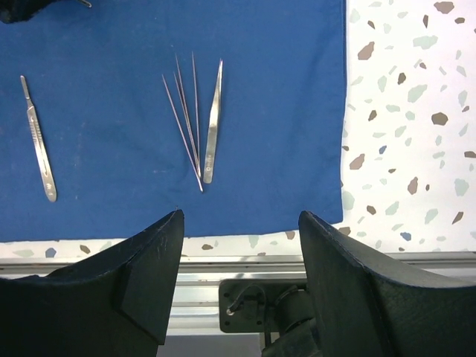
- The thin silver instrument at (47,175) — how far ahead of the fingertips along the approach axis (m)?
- 0.133 meters
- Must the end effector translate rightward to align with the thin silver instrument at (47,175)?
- no
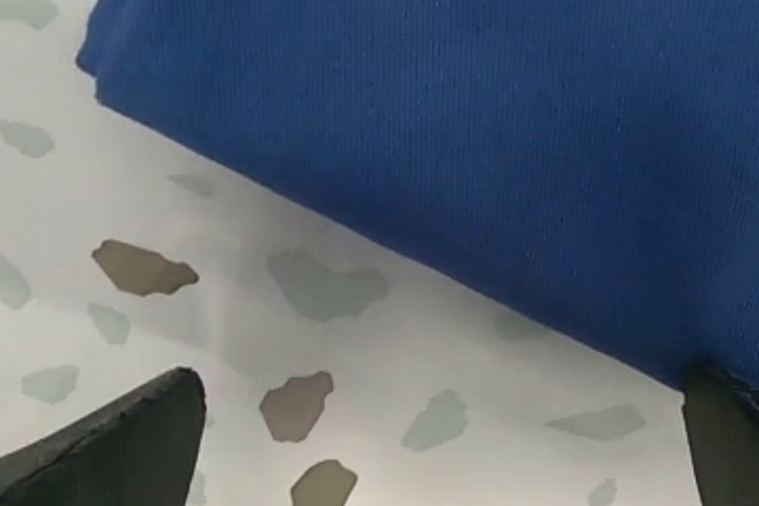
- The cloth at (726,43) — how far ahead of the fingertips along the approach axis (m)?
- 0.021 meters
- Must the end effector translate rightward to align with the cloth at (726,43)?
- yes
